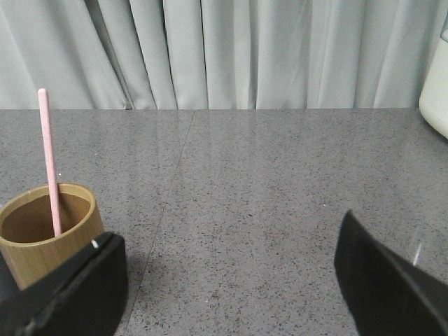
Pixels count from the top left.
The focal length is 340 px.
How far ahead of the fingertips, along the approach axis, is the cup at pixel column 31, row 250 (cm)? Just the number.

12.3

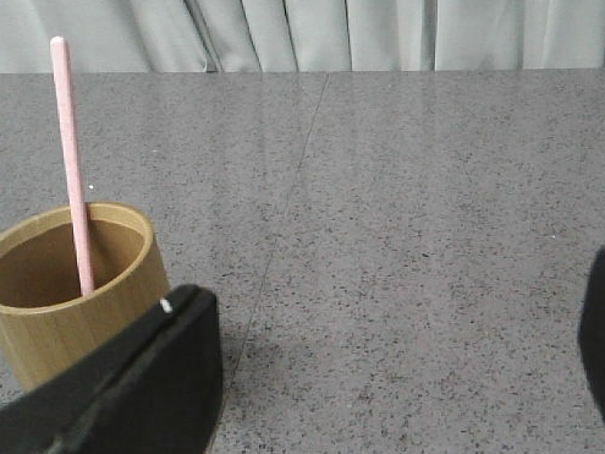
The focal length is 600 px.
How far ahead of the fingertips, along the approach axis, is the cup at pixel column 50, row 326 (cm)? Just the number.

12.3

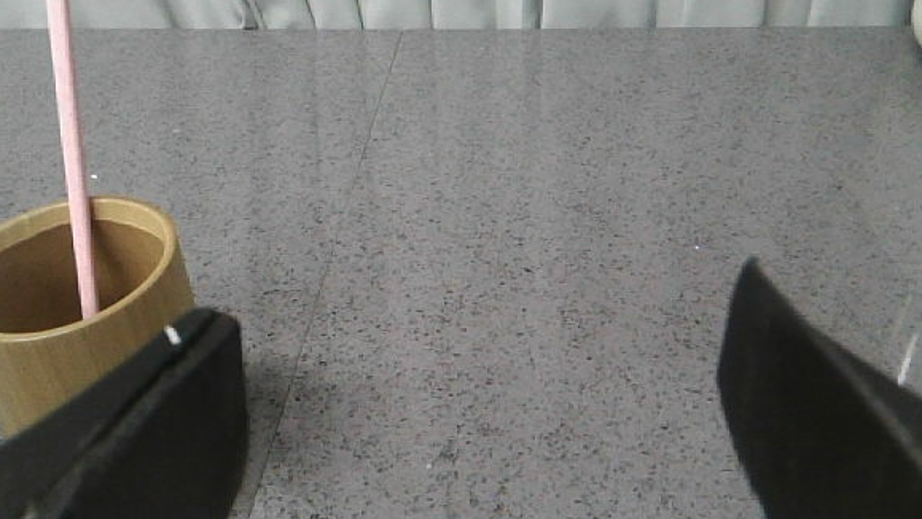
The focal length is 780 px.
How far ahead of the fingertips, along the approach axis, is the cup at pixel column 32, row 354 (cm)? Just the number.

12.3

